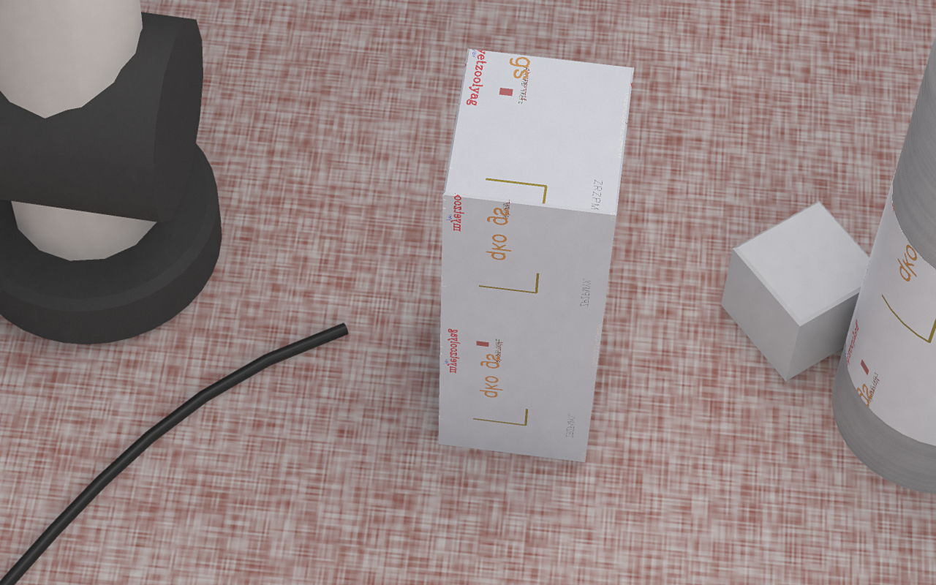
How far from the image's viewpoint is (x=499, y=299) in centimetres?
90.5

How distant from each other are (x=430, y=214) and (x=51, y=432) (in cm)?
20.3

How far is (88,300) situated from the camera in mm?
1005

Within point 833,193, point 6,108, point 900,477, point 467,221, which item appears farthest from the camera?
point 833,193

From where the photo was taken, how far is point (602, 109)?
87.4 cm

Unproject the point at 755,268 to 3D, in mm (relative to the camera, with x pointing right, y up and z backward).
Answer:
(125, 10, -1004)

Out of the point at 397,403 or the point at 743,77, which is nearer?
the point at 397,403

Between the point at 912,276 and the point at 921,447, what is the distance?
108 millimetres

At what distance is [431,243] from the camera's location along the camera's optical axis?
1066 millimetres

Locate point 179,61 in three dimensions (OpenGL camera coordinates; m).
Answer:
(-0.120, 0.096, -0.958)

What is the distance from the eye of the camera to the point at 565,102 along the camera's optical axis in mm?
876

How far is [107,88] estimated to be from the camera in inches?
36.71

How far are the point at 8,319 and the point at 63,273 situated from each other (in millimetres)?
41

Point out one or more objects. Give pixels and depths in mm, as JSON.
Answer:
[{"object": "box", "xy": [528, 250], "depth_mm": 874}]

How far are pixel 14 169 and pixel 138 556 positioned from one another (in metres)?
0.171

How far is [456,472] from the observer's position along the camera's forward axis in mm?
1000

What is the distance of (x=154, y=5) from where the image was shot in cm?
114.2

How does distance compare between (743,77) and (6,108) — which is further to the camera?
(743,77)
